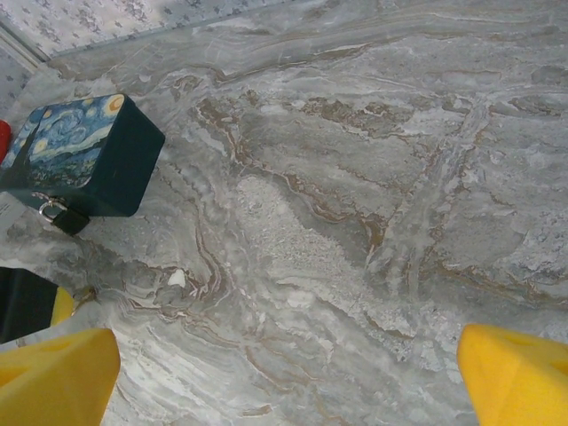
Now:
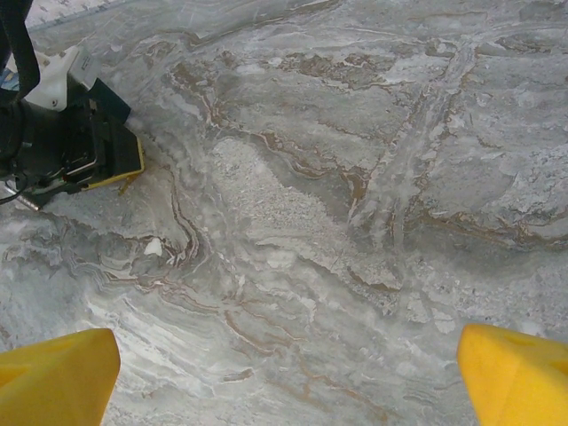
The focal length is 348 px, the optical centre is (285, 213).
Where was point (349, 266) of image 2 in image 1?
[365, 311]
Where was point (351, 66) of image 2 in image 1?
[370, 114]
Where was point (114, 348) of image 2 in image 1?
on the gripper
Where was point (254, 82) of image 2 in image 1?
[277, 123]
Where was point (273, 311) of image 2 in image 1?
[292, 350]
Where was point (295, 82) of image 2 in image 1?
[317, 125]
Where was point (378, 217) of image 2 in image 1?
[394, 265]
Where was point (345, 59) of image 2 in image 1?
[365, 107]
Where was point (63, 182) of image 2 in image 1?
moved
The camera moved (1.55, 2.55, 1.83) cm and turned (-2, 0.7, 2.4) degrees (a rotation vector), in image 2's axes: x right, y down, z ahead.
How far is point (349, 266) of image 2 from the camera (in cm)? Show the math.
Match in image 1: (365, 311)
Lens distortion: small
With the camera's turn undone = (365, 311) rotated by (2, -0.7, -2.4) degrees = (364, 294)
Shift in y = 294 - 266 = 28 px
Pixels from centre = 294 - 213 = 81 px
Depth = (focal length × move down - pixels from centre × move ahead) / shift = (348 × 2.55 - 81 × 1.83) / 28 = (887.4 - 148.23) / 28 = 739.17 / 28 = 26.4 cm
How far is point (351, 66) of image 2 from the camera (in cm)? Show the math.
Match in image 1: (370, 114)
Lens distortion: small
With the camera's turn undone = (370, 114) rotated by (2, -0.7, -2.4) degrees = (362, 98)
Shift in y = 98 - 66 = 32 px
Pixels from centre = 98 - 213 = -115 px
Depth = (focal length × move down - pixels from centre × move ahead) / shift = (348 × 2.55 - (-115) × 1.83) / 32 = (887.4 - (-210.45)) / 32 = 1097.85 / 32 = 34.3 cm
